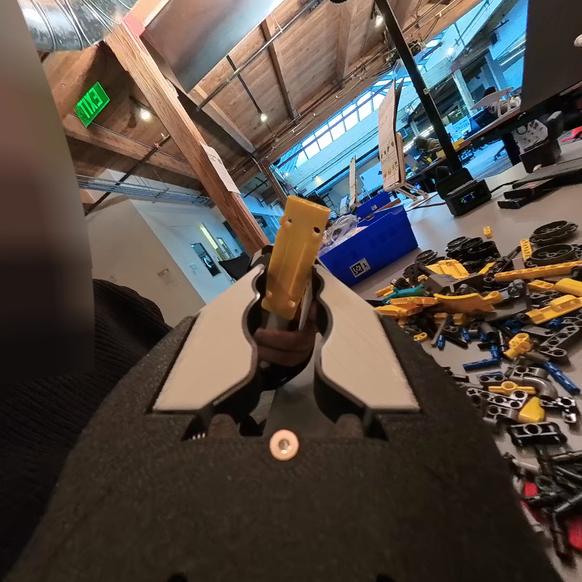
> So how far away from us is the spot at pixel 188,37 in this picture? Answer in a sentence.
By my estimate, the spot at pixel 188,37 is 213cm from the camera.
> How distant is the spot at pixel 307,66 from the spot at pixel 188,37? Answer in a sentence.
Measured in 3D, the distance from the spot at pixel 188,37 to the spot at pixel 307,66 is 337cm.
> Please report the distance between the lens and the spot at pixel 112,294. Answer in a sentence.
Along the camera's viewing axis, the spot at pixel 112,294 is 35cm out.
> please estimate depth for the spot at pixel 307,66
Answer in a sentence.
In this image, the depth of the spot at pixel 307,66 is roughly 457cm.
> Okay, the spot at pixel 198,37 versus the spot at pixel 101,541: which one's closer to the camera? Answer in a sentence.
Between the spot at pixel 198,37 and the spot at pixel 101,541, the lens is nearest to the spot at pixel 101,541.
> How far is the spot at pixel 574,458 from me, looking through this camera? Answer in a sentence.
The picture puts the spot at pixel 574,458 at a depth of 12cm.
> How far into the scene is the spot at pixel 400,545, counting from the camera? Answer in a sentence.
From the lens, the spot at pixel 400,545 is about 4cm away.
